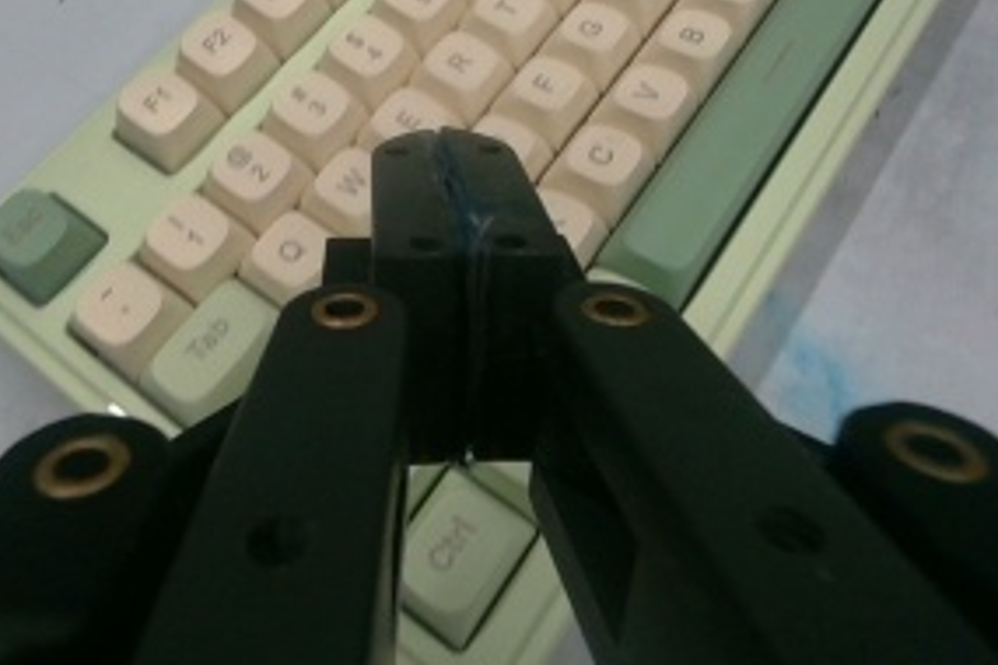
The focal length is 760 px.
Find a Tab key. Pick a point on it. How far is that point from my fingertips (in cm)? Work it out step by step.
Where the fingertips would meet: at (430, 213), depth ~ 10.8 cm
Tab key: at (211, 348), depth ~ 14.0 cm
Ahead = object depth - fingertip depth = 14.0 - 10.8 = 3.2 cm
Right of the fingertips ~ -3.9 cm
Down from the fingertips ~ 2.3 cm
Distance = sqrt(ahead**2 + right**2 + down**2) = sqrt(3.2**2 + (-3.9)**2 + 2.3**2) = 5.5 cm
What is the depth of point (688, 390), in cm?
6.8
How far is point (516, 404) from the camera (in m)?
0.091
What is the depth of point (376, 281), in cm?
8.8
